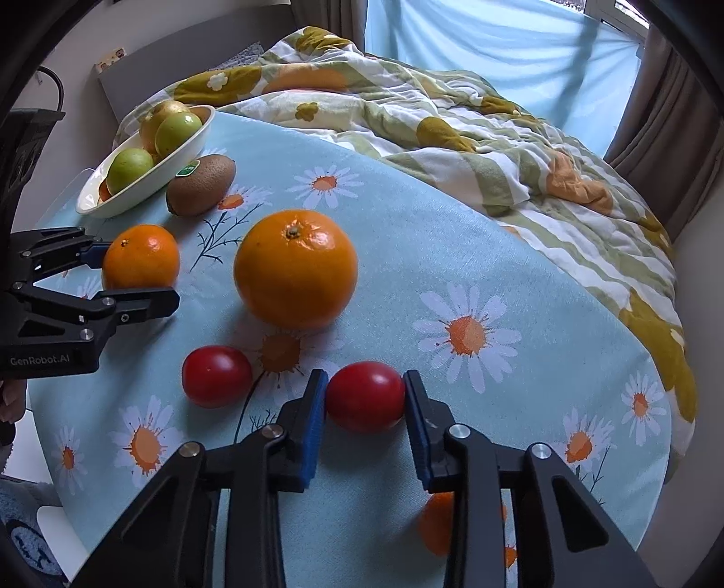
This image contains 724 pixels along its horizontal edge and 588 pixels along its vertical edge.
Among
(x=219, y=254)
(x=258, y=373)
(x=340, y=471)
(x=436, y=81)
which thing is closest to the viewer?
(x=340, y=471)

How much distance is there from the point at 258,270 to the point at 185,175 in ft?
0.422

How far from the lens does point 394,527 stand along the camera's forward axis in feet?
0.314

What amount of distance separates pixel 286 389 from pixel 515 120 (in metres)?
0.945

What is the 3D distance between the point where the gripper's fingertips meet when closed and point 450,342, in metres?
0.049

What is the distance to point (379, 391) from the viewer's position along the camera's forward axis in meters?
0.101

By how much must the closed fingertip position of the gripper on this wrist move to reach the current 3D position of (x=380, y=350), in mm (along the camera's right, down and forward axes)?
(8, -16, 6)

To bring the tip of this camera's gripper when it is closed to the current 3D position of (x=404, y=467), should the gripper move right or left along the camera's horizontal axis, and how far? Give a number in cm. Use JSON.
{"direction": "right", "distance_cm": 1.8}

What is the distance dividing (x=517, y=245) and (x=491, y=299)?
0.055 m

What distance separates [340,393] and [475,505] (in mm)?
66

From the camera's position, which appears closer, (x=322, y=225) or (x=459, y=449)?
(x=459, y=449)

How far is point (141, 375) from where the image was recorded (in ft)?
0.410

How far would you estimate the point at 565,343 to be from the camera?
0.135 meters

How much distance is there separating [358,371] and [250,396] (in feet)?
0.195

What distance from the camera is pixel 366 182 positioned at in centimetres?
19.5

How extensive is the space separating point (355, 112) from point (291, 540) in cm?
73.7

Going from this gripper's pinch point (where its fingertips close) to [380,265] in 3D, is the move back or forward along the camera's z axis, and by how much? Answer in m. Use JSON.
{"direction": "forward", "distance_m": 0.029}

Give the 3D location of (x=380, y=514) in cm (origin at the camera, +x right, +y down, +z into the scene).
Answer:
(0.8, 9.1, 9.9)

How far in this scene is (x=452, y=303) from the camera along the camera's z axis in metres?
0.147

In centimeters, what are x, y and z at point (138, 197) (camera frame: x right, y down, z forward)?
(-20.7, -10.3, 17.8)

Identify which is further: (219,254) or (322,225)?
(219,254)

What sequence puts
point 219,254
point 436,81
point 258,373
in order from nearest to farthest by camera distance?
point 258,373
point 219,254
point 436,81

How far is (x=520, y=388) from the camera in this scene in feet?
0.408

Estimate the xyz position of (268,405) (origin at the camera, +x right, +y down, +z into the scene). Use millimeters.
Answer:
(-45, 46, 122)

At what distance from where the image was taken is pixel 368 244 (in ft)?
0.544

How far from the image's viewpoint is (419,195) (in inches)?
7.41

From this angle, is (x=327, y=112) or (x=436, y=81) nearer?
(x=327, y=112)
